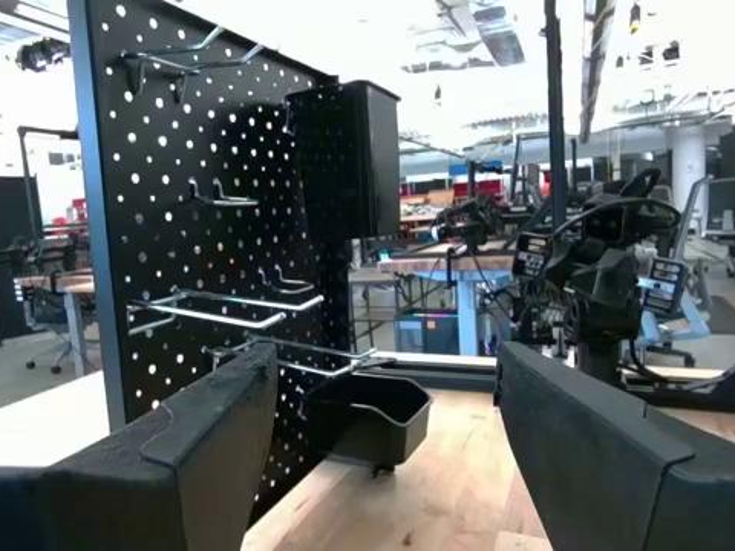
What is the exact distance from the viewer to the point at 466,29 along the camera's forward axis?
14.818 feet

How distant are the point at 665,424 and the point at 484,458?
0.532m

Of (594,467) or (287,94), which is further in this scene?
(287,94)

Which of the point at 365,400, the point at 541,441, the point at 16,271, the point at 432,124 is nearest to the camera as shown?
the point at 541,441

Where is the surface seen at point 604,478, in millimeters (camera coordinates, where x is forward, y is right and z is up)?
(70, 33, -29)

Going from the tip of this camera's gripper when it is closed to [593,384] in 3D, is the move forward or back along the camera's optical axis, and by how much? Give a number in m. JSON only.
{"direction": "back", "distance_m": 0.025}

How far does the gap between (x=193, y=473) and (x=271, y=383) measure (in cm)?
3.6

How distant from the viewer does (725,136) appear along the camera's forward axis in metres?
4.479

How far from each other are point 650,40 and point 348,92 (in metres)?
4.665

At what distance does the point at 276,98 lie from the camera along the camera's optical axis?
0.452 metres

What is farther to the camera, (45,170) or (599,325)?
(45,170)

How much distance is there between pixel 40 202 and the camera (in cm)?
397.3

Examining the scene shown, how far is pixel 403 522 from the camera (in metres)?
0.449

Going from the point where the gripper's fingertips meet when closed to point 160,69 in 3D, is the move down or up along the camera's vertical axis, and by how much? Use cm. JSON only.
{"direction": "up", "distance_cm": 15.8}

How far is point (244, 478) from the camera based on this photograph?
80mm

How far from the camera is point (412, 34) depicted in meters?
4.654

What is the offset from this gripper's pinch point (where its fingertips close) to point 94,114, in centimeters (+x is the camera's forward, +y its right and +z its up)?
(17.1, -16.4, 11.4)

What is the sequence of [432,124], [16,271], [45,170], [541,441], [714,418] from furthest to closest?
1. [432,124]
2. [45,170]
3. [16,271]
4. [714,418]
5. [541,441]

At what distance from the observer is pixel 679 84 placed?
4183 millimetres

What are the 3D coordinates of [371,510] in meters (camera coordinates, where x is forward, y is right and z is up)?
(0.471, 0.003, -0.224)

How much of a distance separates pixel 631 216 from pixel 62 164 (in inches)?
184.00

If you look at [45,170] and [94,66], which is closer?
[94,66]

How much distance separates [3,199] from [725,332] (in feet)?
18.586

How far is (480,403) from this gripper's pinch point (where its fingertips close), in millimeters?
650

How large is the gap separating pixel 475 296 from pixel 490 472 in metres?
1.903

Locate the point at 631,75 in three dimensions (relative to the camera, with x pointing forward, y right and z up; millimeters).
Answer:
(4238, 2218, 1679)

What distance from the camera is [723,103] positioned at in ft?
13.664
